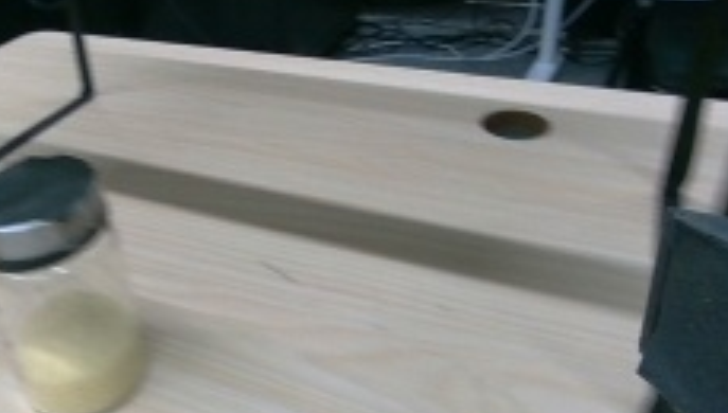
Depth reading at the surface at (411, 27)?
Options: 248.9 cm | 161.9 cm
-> 248.9 cm
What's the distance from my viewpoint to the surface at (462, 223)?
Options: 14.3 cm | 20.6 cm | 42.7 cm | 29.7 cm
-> 42.7 cm
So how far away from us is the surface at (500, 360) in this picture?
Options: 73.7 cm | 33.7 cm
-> 33.7 cm
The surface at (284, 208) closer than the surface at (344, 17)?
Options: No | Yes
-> Yes
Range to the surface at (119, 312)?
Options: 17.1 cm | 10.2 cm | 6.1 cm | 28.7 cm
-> 28.7 cm
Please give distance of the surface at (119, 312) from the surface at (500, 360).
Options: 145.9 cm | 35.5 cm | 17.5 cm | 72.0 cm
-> 17.5 cm
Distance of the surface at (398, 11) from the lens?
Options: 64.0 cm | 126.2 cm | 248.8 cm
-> 248.8 cm
